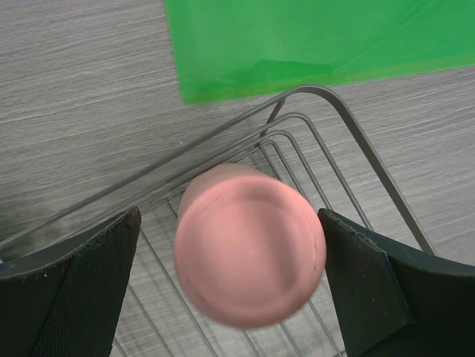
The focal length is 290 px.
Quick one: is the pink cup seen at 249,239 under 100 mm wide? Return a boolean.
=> true
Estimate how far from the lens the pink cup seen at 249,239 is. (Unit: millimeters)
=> about 110 mm
